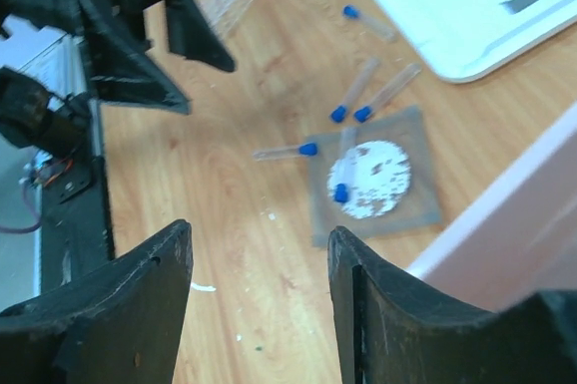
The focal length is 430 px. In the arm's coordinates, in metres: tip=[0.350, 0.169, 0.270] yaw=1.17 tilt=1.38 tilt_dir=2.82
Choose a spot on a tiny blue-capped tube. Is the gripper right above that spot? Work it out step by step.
Tiny blue-capped tube: at (305, 150)
Spot straight below the gripper: (393, 332)
Error right in the image ≈ -0.064 m
Error up in the image ≈ 0.184 m
Image right, in the arm's axes = (cos(yaw), sin(yaw)) = (cos(1.17), sin(1.17)) = (0.390, 0.921)
Image up, in the arm's axes = (-sin(yaw), cos(yaw)) = (-0.921, 0.390)
Move = error right * image right + error up * image up = -0.064 * (0.390, 0.921) + 0.184 * (-0.921, 0.390) = (-0.194, 0.013) m
Goal = tip + move = (0.350, 0.169) + (-0.194, 0.013) = (0.156, 0.182) m
Distance to move = sqrt((-0.194)^2 + 0.013^2) = 0.194 m
Lined up (within 0.02 m)? 0.194 >= 0.02, so no
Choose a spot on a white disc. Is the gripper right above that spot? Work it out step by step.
White disc: at (381, 163)
Spot straight below the gripper: (393, 332)
Error right in the image ≈ 0.010 m (as if seen from straight overhead; perspective puts the point's pixel left of the landing spot)
Error up in the image ≈ 0.158 m
Image right, in the arm's axes = (cos(yaw), sin(yaw)) = (cos(1.17), sin(1.17)) = (0.390, 0.921)
Image up, in the arm's axes = (-sin(yaw), cos(yaw)) = (-0.921, 0.390)
Move = error right * image right + error up * image up = 0.010 * (0.390, 0.921) + 0.158 * (-0.921, 0.390) = (-0.142, 0.071) m
Goal = tip + move = (0.350, 0.169) + (-0.142, 0.071) = (0.208, 0.240) m
Distance to move = sqrt((-0.142)^2 + 0.071^2) = 0.159 m
Lined up (within 0.02 m)? 0.159 >= 0.02, so no
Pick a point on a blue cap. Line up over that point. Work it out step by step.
Blue cap: at (363, 113)
Spot straight below the gripper: (393, 332)
Error right in the image ≈ -0.001 m
Error up in the image ≈ 0.217 m
Image right, in the arm's axes = (cos(yaw), sin(yaw)) = (cos(1.17), sin(1.17)) = (0.390, 0.921)
Image up, in the arm's axes = (-sin(yaw), cos(yaw)) = (-0.921, 0.390)
Move = error right * image right + error up * image up = -0.001 * (0.390, 0.921) + 0.217 * (-0.921, 0.390) = (-0.200, 0.084) m
Goal = tip + move = (0.350, 0.169) + (-0.200, 0.084) = (0.150, 0.253) m
Distance to move = sqrt((-0.200)^2 + 0.084^2) = 0.217 m
Lined up to begin with (within 0.02 m)? 0.217 >= 0.02, so no
